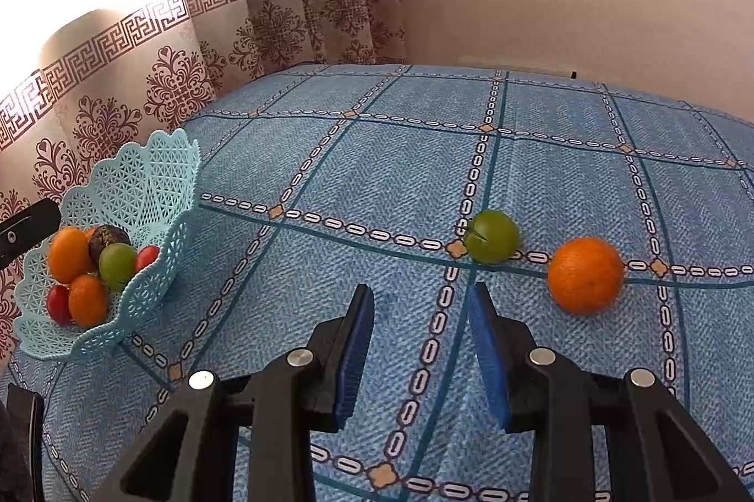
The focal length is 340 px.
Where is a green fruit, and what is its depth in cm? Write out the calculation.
Pixel: (492, 236)
Edges: (472, 258), (511, 219)
Size in the image = √((511 − 472)² + (258 − 219)²) = 55 px
Real size ≈ 3.0 cm
Depth = focal length × real size / size in the image = 340 × 3.0 / 55 = 18.5 cm
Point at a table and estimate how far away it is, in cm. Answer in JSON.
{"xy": [535, 185], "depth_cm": 22.4}
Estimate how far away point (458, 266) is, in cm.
18.7
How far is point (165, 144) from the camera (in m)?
0.225
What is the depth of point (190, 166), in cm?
21.2
